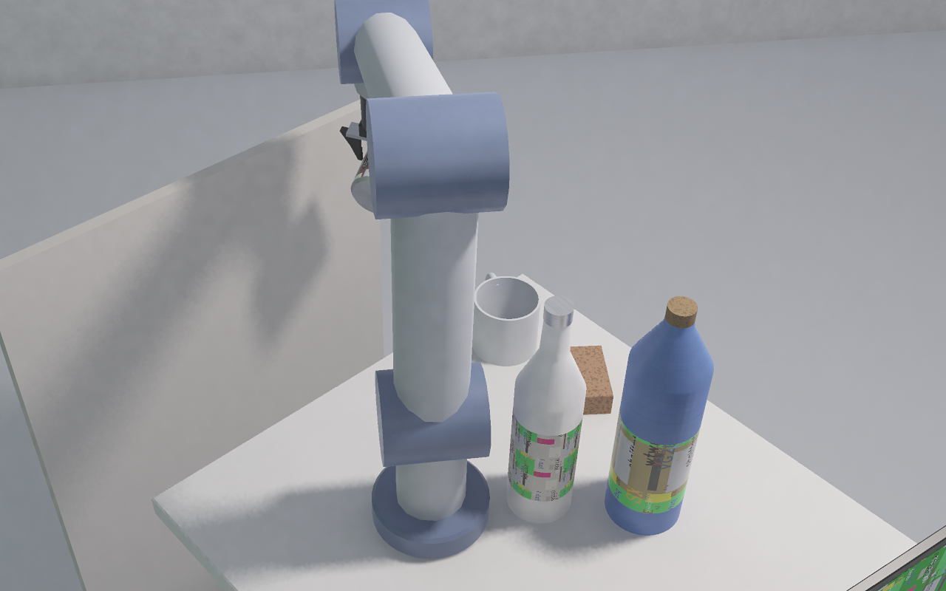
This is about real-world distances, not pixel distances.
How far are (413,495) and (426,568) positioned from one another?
8.6 cm

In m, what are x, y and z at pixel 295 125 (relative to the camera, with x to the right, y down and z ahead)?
(-0.525, -0.501, 3.386)

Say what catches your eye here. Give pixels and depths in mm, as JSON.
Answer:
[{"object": "bottle", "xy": [546, 422], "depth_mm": 1198}]

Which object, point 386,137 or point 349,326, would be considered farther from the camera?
point 349,326

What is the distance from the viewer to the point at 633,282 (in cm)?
289.6

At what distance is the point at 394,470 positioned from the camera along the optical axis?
1.318 m

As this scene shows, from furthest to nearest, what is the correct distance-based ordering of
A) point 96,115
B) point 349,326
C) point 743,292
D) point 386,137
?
1. point 96,115
2. point 743,292
3. point 349,326
4. point 386,137

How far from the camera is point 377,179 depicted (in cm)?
92.8

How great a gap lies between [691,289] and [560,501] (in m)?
1.671

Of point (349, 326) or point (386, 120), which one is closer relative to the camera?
point (386, 120)

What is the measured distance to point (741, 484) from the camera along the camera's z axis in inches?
53.62

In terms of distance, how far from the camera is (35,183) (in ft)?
10.281

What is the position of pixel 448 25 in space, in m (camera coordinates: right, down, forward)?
(-0.078, -0.852, 3.613)

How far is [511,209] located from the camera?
3.111 metres

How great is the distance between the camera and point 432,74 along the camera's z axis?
3.595 ft

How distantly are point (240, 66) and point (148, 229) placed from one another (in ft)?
7.013

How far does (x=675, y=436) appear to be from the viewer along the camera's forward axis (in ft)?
3.913

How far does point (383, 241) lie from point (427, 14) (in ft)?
5.422
